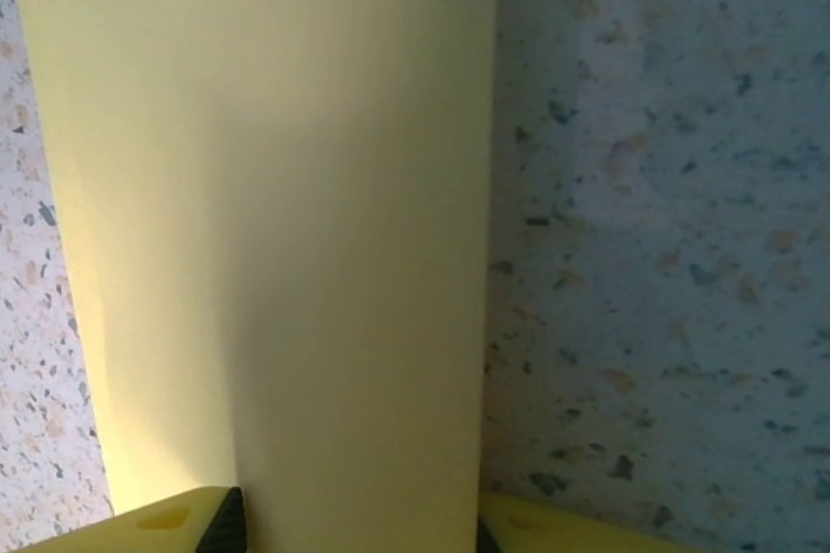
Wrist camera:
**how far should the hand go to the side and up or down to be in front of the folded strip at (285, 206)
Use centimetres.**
0.8 to the left, 4.5 up

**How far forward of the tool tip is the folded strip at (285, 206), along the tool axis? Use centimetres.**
0.8

